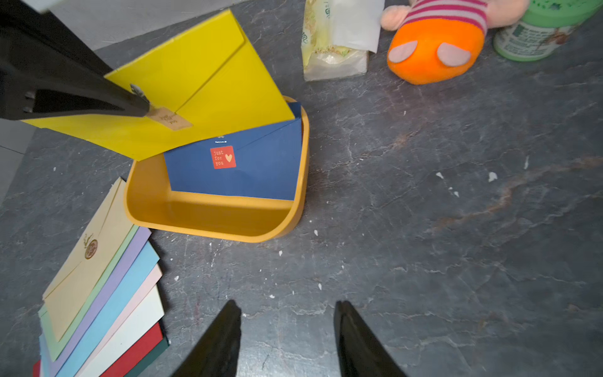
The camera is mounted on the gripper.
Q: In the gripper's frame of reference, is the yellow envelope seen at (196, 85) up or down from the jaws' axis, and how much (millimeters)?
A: up: 82
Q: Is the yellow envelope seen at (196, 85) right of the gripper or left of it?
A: left
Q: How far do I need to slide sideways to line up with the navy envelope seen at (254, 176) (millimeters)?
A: left: 47
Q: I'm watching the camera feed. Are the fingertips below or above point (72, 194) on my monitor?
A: below
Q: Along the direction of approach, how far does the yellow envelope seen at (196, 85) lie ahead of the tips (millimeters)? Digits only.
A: 109
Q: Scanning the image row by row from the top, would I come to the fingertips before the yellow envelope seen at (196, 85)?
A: no
